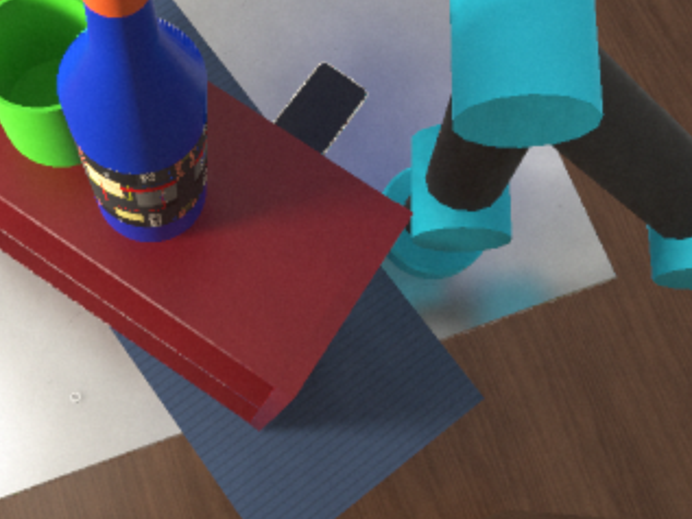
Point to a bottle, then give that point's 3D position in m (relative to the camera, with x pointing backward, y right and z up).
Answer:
(134, 97), at (-0.431, -0.099, 0.076)

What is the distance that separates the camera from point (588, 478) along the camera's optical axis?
1.910m

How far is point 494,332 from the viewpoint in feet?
6.397

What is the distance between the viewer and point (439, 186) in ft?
2.898

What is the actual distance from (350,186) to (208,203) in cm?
10.1

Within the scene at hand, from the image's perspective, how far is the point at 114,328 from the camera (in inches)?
39.58

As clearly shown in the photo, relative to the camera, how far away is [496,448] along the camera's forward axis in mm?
1898

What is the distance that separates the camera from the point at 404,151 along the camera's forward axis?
1.115m

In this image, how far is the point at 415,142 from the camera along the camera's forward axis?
0.958 m

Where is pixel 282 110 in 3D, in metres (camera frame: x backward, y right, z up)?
(-1.097, -0.074, 0.175)

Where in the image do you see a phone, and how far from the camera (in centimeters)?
(321, 107), 110.3 centimeters

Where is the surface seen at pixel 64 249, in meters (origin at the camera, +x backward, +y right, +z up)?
(-0.823, -0.249, 0.008)

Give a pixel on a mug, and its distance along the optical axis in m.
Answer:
(22, 68), 0.641 m

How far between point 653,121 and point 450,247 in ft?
1.019

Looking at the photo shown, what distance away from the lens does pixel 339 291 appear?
65.1 centimetres
